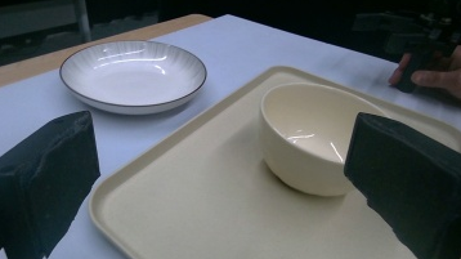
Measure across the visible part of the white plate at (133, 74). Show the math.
Real size ≈ 17.5 cm
Edge pixels: (59, 77), (206, 77)
Apparent size = 206 - 59 = 147 px
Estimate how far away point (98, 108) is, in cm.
33.6
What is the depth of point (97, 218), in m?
0.211
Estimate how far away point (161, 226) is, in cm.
21.8
